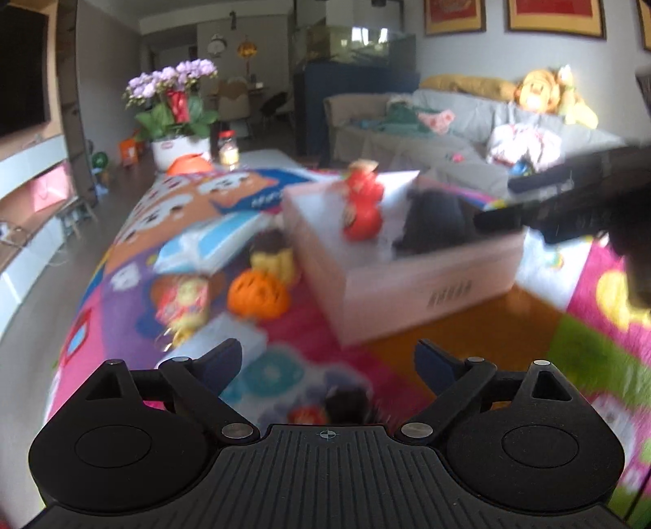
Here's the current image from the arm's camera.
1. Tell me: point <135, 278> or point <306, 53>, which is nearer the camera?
Point <135, 278>, it seems.
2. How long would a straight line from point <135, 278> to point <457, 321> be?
Approximately 1.1 feet.
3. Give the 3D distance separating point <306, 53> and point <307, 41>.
Just about 0.4 feet.
